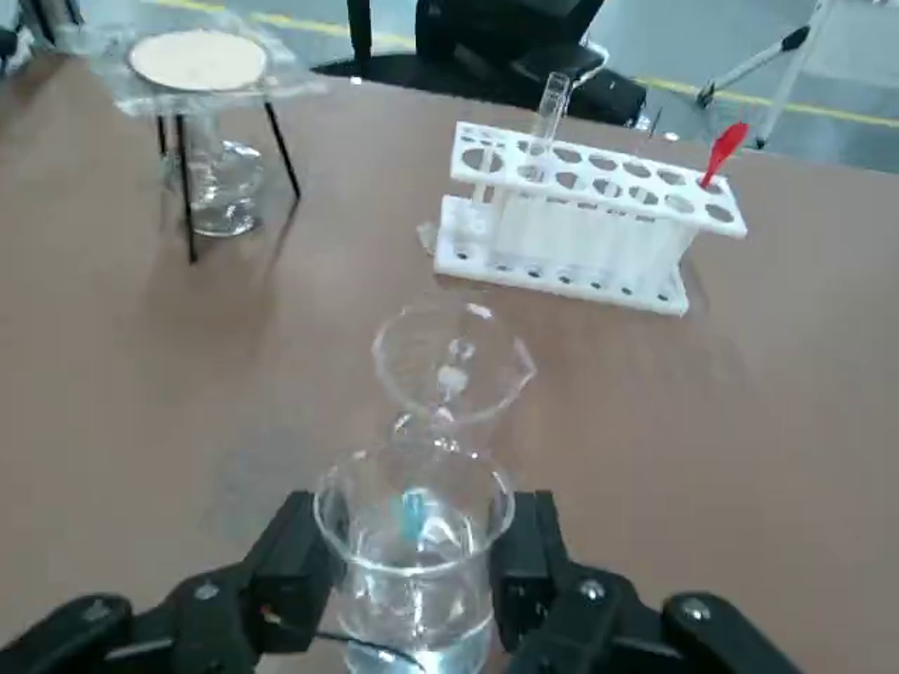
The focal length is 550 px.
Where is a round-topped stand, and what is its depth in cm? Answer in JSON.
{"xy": [195, 63], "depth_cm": 34.7}
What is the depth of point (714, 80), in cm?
244.4
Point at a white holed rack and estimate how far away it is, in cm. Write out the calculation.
Position in the image: (561, 266)
Edge pixels: (449, 196), (690, 243)
Size in pixels = sqrt((690 - 449)^2 + (243 - 196)^2) = 246 px
True size ≈ 21.3 cm
Distance from the camera = focal length * true size / size in pixels = 550 * 21.3 / 246 = 47.6 cm
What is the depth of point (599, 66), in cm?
103.5
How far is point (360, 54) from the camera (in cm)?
126.5
